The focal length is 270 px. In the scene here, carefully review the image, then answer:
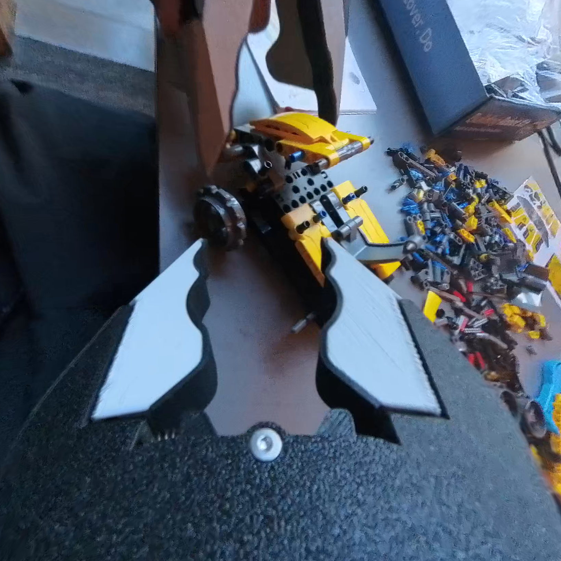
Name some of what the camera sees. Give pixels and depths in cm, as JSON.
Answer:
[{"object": "model", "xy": [316, 196], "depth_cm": 18.7}, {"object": "hub", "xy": [220, 221], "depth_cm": 14.8}, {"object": "blue box", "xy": [437, 47], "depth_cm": 28.0}]

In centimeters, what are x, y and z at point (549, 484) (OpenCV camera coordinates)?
(22.9, 17.3, 25.5)

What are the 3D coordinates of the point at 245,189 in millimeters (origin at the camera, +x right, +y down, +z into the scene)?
(-23, -60, 174)

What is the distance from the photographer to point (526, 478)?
0.180 ft

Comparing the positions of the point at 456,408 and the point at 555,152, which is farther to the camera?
the point at 555,152

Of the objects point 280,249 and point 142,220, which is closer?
point 280,249

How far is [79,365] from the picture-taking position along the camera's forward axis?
0.069 m

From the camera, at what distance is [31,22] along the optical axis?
0.758 m

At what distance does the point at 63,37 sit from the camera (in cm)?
79.1

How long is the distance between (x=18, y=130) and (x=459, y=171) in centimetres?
42.7

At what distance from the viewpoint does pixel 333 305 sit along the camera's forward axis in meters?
0.102

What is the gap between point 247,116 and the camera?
0.687ft

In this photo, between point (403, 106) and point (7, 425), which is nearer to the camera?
point (7, 425)

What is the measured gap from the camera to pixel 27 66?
28.85 inches

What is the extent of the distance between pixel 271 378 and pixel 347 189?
5.46 inches

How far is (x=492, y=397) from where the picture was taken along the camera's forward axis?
6.8cm

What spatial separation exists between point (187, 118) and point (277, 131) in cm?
7.4

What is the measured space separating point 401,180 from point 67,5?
1.253 m
